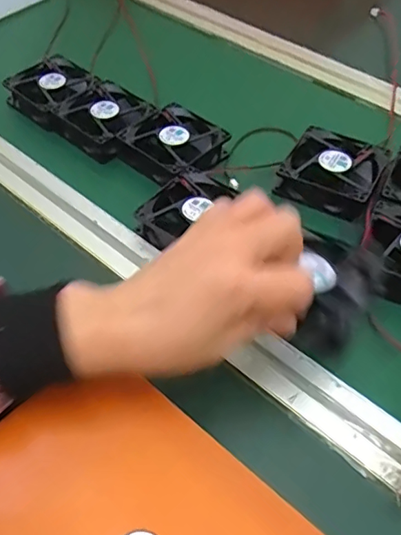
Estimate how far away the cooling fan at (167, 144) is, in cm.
50.0
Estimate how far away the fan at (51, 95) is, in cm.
56.4
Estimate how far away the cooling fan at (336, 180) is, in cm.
47.1
